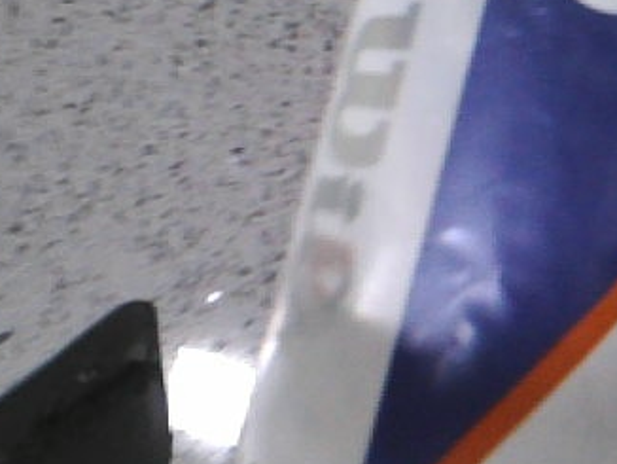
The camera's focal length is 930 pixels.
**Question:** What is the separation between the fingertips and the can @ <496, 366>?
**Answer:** 0.4 cm.

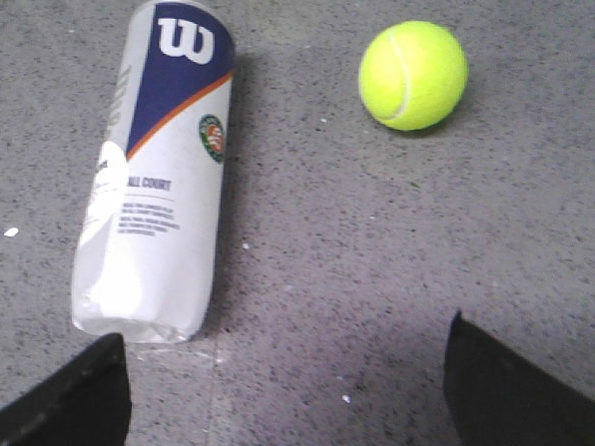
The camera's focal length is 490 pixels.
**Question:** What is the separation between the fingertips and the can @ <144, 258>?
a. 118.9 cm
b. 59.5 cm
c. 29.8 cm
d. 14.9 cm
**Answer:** d

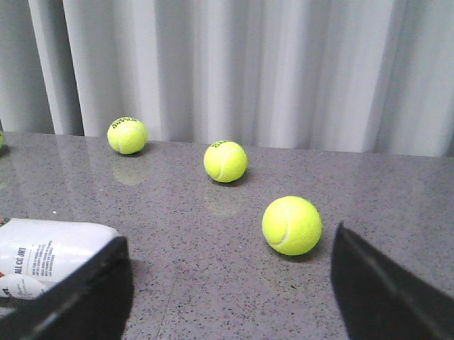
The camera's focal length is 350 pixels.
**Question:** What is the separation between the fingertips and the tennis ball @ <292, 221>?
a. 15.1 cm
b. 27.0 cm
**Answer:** b

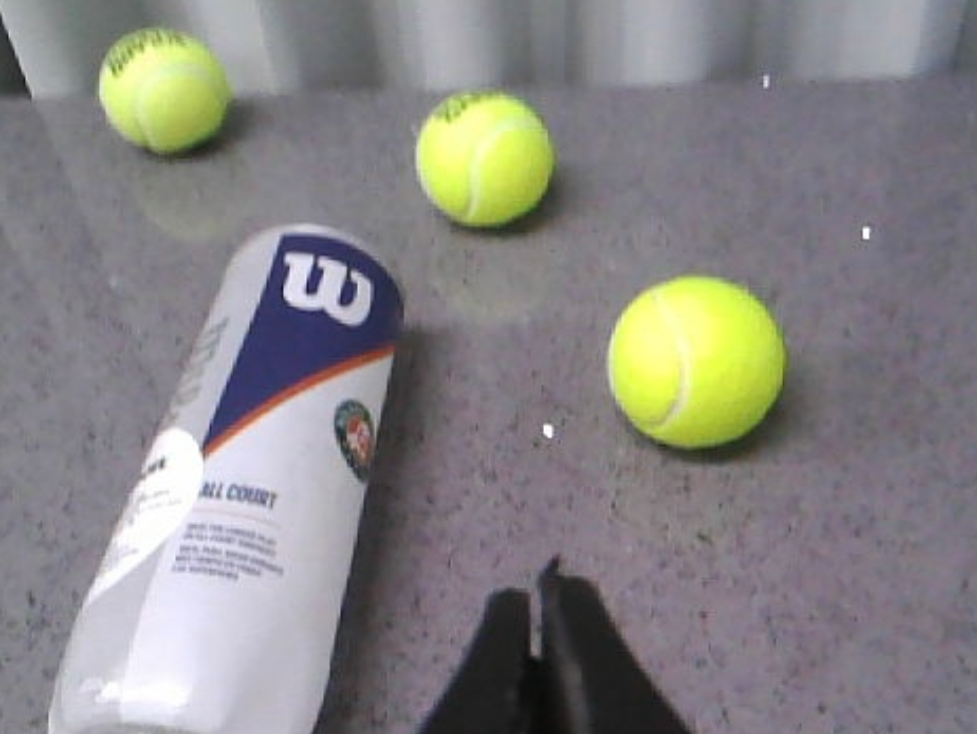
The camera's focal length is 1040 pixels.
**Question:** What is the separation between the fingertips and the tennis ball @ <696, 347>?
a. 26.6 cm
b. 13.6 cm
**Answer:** a

